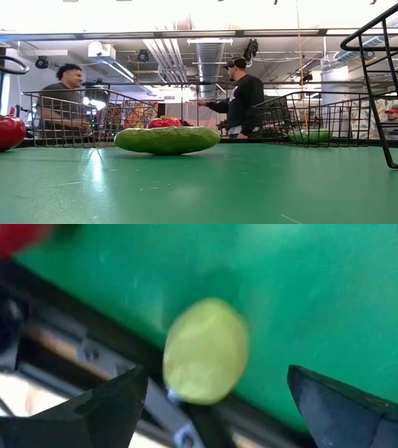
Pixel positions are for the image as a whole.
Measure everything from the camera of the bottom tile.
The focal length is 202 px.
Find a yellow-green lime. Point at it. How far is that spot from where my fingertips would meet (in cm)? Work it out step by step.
Where the fingertips would meet: at (219, 373), depth: about 11.0 cm
Yellow-green lime: at (205, 351), depth: about 9.8 cm
Ahead = object depth - fingertip depth = 9.8 - 11.0 = -1.2 cm
Right of the fingertips: about -0.8 cm
Down from the fingertips: about -1.3 cm
Straight-line distance = sqrt(ahead^2 + right^2 + down^2) = sqrt((-1.2)^2 + (-0.8)^2 + (-1.3)^2) = 1.9 cm
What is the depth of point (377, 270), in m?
0.10
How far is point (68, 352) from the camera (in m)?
0.14
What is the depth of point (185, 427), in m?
0.10
